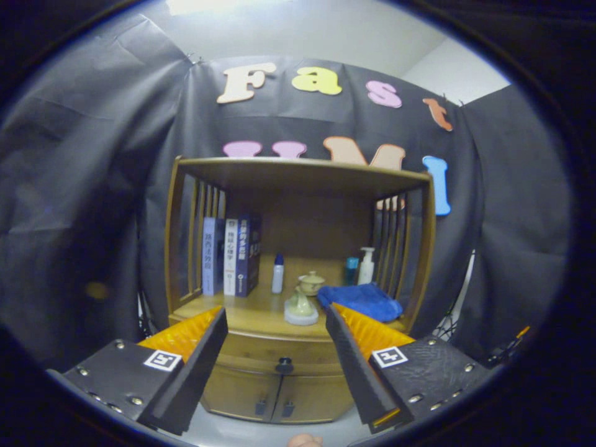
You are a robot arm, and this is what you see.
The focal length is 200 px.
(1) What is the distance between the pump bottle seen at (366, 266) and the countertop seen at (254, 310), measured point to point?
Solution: 37.5 centimetres
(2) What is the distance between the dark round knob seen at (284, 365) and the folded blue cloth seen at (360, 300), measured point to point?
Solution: 24.8 centimetres
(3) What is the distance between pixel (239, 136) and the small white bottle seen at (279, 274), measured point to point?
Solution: 61.3 centimetres
